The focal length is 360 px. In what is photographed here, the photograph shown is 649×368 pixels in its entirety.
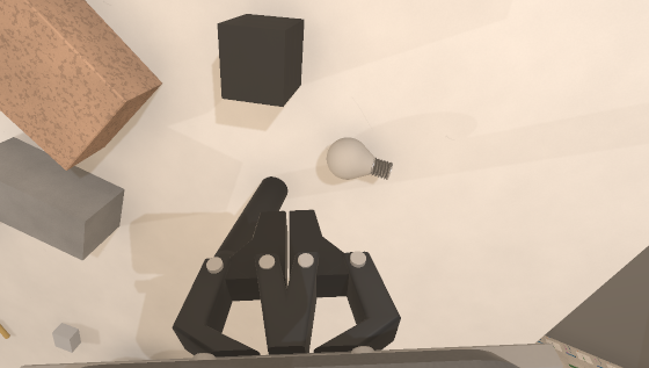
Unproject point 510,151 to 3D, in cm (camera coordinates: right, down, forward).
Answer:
(11.0, -2.1, 22.4)

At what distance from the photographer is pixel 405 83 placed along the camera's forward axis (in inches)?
8.41

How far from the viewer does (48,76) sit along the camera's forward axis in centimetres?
20.7

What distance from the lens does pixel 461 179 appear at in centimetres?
24.0

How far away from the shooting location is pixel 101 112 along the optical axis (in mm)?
214

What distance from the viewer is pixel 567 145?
0.712ft

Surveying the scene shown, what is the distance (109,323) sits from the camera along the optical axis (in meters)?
0.41

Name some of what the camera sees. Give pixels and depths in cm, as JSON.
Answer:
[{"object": "cylinder", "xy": [246, 224], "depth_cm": 21.6}, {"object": "box", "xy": [19, 30], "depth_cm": 19.5}, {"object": "bulb", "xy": [355, 160], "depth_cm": 21.9}, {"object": "block", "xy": [261, 58], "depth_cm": 17.9}]

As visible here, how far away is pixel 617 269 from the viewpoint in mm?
254

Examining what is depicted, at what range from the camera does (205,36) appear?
0.718ft

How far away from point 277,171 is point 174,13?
121 millimetres

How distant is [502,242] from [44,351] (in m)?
0.57

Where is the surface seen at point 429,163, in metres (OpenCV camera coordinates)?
(0.066, -0.015, 0.238)
